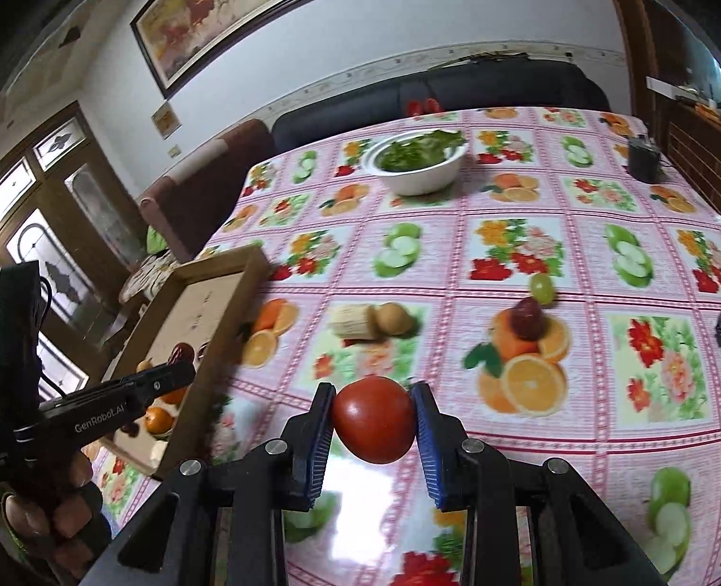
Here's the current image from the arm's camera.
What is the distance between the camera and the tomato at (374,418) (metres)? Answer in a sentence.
The tomato at (374,418) lies at roughly 0.099 m from the camera.
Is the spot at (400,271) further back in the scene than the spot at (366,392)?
Yes
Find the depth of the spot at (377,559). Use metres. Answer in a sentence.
The distance from the camera to the spot at (377,559) is 0.116 m.
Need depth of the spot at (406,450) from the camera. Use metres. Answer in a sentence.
Relative to the camera, the spot at (406,450) sits at a depth of 0.103 m.
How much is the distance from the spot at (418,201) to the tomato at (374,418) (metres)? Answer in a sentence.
The spot at (418,201) and the tomato at (374,418) sit about 0.316 m from each other.
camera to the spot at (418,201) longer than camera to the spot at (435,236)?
Yes
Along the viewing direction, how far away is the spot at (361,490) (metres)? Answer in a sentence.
The spot at (361,490) is at a depth of 0.153 m.
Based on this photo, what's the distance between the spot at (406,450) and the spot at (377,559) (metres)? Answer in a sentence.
The distance of the spot at (406,450) from the spot at (377,559) is about 0.091 m.
